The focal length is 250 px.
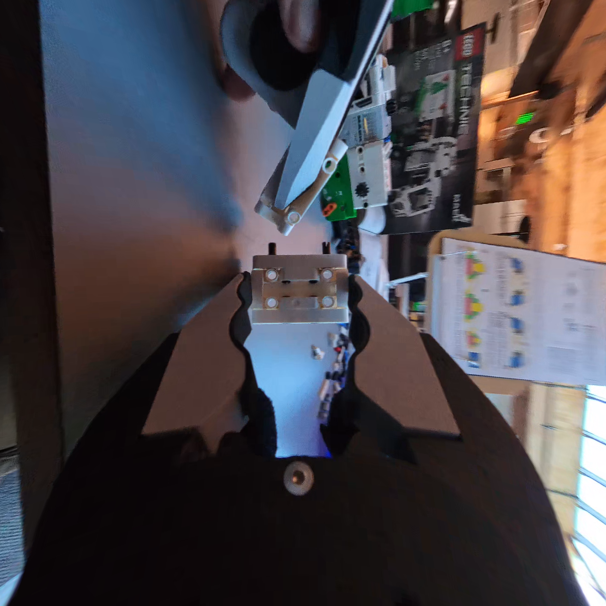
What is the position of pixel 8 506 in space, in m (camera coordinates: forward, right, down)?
(0.073, -0.085, 0.058)

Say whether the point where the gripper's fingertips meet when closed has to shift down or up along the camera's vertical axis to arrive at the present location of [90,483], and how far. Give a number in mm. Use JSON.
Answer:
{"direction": "down", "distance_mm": 52}

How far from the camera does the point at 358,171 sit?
0.240 meters

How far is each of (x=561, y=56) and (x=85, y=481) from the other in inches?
295.43

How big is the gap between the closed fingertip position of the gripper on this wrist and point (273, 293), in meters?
0.020

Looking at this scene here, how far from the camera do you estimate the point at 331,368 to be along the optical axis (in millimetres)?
313

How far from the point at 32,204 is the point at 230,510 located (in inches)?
3.78

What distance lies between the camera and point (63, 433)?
78mm

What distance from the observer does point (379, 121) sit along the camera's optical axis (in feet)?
0.717

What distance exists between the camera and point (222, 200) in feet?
0.450

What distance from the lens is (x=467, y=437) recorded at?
60mm

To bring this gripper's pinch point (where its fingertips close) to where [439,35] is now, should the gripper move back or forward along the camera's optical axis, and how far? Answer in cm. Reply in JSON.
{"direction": "forward", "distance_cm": 33.2}

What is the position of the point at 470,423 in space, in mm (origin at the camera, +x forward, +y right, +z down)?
(63, 41, 30)

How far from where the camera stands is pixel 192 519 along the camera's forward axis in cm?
4.4

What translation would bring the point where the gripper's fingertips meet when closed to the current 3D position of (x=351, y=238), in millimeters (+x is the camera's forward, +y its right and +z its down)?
(158, 60, -64)

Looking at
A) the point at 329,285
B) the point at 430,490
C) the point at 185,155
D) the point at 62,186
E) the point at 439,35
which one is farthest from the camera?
the point at 439,35

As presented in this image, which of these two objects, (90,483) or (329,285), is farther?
(329,285)

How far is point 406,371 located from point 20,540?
124mm

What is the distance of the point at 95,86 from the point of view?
0.275ft

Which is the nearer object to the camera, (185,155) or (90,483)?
(90,483)

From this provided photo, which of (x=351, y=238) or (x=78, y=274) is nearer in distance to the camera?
(x=78, y=274)

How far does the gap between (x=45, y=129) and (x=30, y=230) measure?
29 mm

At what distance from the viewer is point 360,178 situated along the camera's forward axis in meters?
0.242

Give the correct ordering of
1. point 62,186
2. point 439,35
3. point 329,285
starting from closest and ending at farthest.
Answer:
point 62,186 → point 329,285 → point 439,35

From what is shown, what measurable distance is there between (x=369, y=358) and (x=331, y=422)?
0.820ft

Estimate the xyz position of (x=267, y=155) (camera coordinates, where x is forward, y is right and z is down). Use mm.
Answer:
(176, -25, -102)

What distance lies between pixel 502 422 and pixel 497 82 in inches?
296.11
